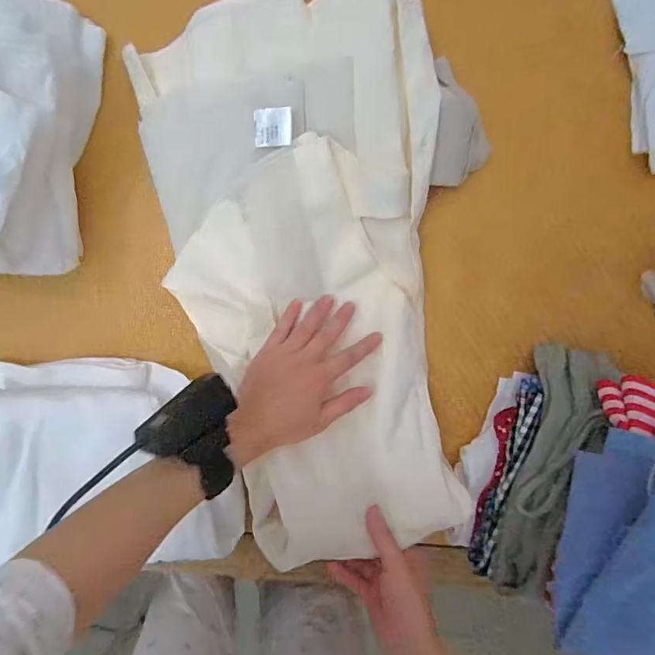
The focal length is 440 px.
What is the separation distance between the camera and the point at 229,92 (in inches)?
15.04

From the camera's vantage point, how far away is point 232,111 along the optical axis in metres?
0.39

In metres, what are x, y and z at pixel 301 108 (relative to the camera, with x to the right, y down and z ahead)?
(-0.024, -0.194, 0.386)

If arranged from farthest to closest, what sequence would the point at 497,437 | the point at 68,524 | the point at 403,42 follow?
the point at 497,437, the point at 68,524, the point at 403,42

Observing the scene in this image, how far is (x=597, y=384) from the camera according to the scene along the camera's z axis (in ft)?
1.52

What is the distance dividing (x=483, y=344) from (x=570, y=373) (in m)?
0.09

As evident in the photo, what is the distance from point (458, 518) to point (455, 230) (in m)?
0.29

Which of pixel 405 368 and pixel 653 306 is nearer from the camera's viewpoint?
pixel 405 368

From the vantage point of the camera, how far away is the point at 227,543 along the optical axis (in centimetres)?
49.0

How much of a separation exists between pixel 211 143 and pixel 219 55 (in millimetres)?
73

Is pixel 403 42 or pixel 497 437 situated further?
pixel 497 437

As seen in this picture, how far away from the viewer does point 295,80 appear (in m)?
0.38

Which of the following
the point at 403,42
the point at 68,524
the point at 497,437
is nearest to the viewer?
the point at 403,42

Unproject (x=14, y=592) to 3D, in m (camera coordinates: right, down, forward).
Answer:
(-0.159, 0.134, 0.219)

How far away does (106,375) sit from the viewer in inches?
17.15

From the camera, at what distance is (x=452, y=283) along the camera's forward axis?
49.2cm

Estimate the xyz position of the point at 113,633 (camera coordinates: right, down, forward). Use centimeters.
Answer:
(-22.4, 31.8, 45.6)

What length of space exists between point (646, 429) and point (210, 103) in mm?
491

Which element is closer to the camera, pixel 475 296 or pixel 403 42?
pixel 403 42

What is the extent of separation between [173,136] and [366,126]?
18.2cm

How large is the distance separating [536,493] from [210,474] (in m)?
0.33

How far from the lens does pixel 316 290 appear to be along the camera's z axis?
0.43 metres

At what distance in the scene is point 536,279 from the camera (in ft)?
1.64
